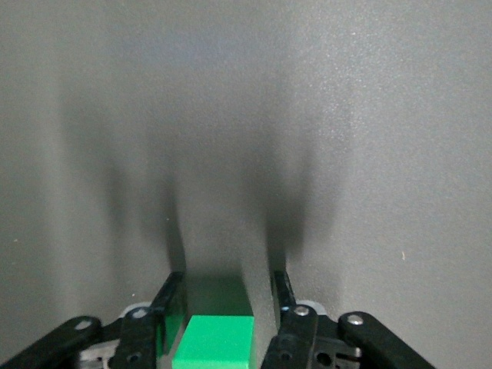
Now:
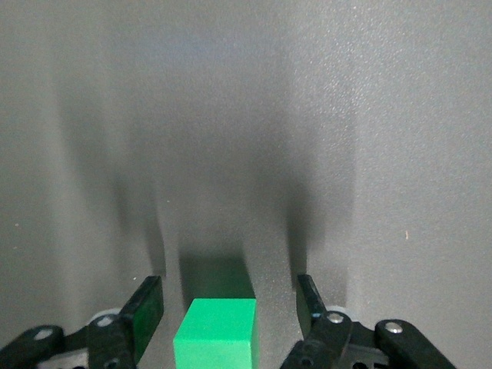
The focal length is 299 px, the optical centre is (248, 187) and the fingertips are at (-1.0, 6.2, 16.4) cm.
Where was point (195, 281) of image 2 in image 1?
[193, 300]
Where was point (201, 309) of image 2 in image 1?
[200, 326]
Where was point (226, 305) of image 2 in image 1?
[225, 322]
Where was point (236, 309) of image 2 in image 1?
[234, 327]
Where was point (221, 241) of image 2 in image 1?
[220, 258]
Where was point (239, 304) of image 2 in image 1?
[237, 321]
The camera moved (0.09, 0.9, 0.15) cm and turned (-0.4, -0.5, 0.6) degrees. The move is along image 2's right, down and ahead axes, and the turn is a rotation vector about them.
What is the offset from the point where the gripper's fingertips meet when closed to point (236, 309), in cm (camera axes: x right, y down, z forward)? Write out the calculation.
In image 1: (234, 327)
Lens distortion: small
Without the rotation = (234, 327) rotated by (0.4, 0.5, -0.6) degrees = (238, 325)
Disparity in y = 325 − 309 = 16 px
Pixels from centre = 325 − 187 = 138 px
Depth = (focal length × move down − pixels from centre × move ahead) ÷ disparity = (299 × 0.9 − 138 × 0.15) ÷ 16 = (269.1 − 20.7) ÷ 16 = 248.4 ÷ 16 = 15.5 cm
Right of the camera = (x − centre x) × depth ÷ focal length = (236 − 248) × 15.5 ÷ 299 = -0.6 cm
Down from the camera = (y − centre y) × depth ÷ focal length = (309 − 187) × 15.5 ÷ 299 = 6.3 cm
Offset = (right, down, depth) − fingertips = (-0.6, 6.3, 15.5) − (-1.0, 6.2, 16.4) = (0.4, 0.1, -0.9) cm
Is that point where the fingertips would close? yes
